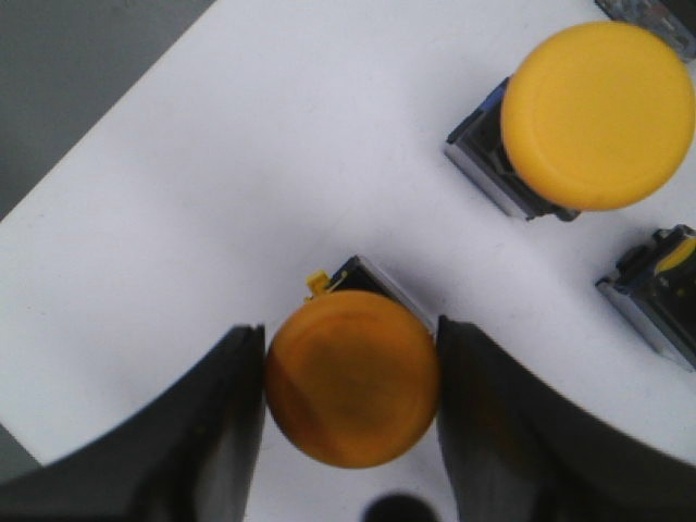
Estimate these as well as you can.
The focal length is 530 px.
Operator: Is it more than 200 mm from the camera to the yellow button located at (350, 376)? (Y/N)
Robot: N
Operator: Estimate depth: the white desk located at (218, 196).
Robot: approximately 188 mm
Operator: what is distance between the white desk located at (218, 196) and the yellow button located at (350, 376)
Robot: approximately 99 mm
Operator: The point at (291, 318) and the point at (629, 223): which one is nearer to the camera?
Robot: the point at (291, 318)
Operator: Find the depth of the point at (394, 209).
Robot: approximately 186 mm
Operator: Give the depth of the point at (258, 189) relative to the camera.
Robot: approximately 187 mm
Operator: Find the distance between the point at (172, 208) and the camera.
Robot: approximately 188 mm
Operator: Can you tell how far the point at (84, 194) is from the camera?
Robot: approximately 189 mm
